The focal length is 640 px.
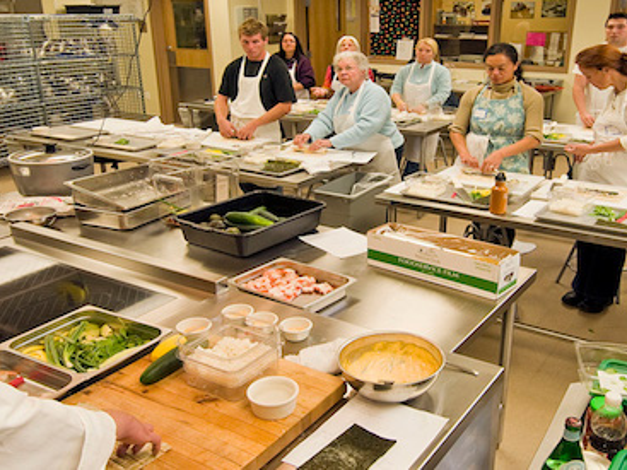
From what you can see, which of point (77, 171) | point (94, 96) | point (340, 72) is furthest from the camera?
point (94, 96)

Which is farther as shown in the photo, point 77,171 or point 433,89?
point 433,89

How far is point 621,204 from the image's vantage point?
9.23 ft

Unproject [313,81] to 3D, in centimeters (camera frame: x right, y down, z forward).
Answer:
(1, -152, 634)

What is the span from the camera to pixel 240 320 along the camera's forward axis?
1.52 metres

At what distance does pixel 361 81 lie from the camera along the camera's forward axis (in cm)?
410

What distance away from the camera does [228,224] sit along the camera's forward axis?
2.30 metres

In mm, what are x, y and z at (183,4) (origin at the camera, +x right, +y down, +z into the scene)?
(-1696, -3039, 8578)

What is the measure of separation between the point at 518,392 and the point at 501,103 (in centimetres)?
162

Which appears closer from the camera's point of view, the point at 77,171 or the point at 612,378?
the point at 612,378

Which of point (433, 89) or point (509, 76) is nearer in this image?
point (509, 76)

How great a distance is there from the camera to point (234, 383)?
4.37ft

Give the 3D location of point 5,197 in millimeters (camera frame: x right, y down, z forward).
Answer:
(-1381, -170, 2991)

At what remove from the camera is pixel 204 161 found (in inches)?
148

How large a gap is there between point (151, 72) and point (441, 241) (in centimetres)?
767

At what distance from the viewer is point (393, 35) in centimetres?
839

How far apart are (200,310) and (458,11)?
729 cm

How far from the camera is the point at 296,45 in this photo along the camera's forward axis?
629 centimetres

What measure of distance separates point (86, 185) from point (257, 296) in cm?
115

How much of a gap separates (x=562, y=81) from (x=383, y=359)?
674cm

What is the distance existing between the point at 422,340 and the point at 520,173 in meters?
2.25

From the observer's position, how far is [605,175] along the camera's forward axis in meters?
3.45

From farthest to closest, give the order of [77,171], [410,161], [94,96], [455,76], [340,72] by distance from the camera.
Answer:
[455,76] > [94,96] > [410,161] > [340,72] > [77,171]
